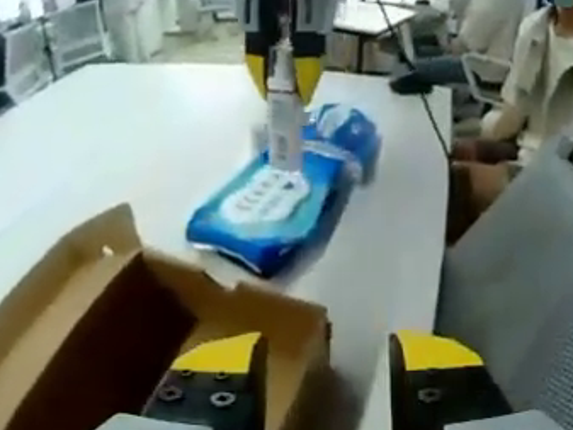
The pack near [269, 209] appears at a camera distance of 37.1 cm.
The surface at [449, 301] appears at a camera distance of 31.3 cm.
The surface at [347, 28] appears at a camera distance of 73.8 cm.
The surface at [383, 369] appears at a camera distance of 27.0 cm.
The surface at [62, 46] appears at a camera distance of 233.4 cm.
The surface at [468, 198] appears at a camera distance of 70.2 cm.
